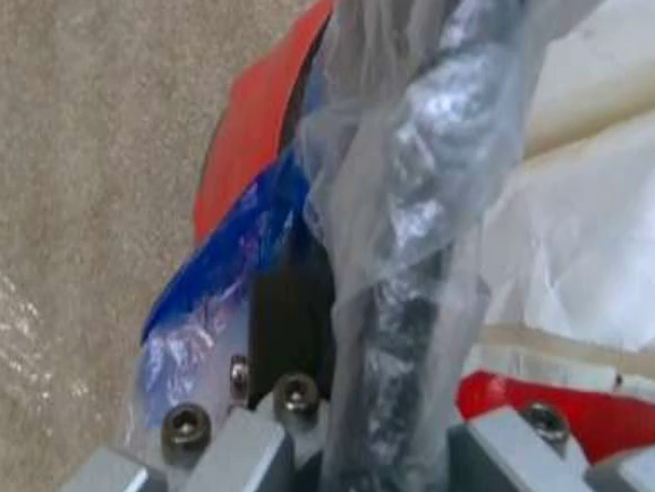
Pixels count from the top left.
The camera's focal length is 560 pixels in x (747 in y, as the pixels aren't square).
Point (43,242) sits 14.6 inches from the camera.
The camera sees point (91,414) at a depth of 14.7 inches.
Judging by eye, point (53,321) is 14.6 inches from the camera.
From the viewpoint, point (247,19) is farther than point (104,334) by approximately 2.5 inches.
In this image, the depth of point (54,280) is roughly 14.7 inches.
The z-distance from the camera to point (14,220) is 14.4 inches.
